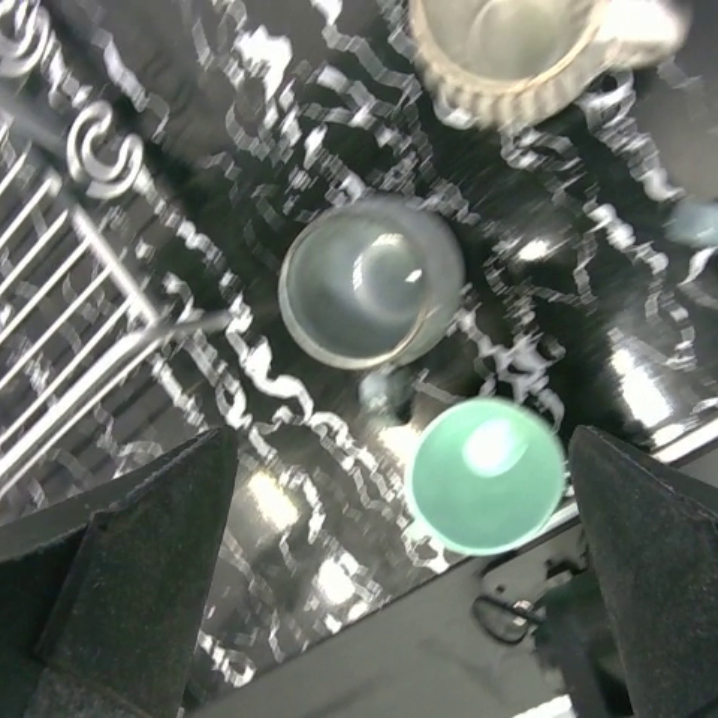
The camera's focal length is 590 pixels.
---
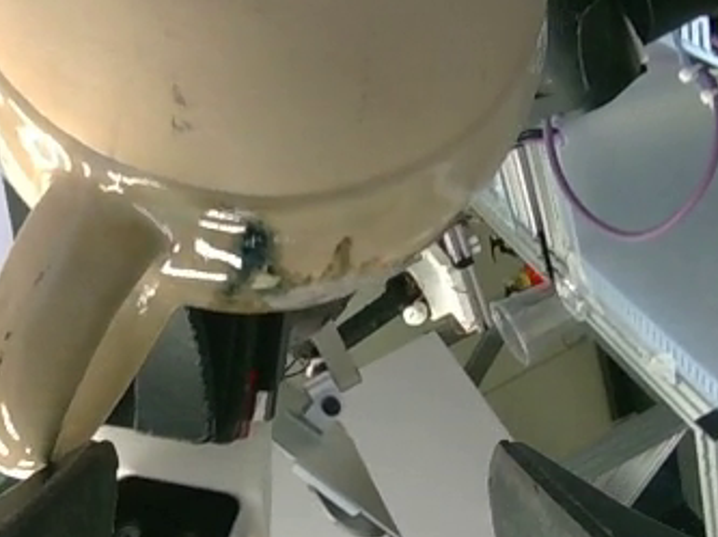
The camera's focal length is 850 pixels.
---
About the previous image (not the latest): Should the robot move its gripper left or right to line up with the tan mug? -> right
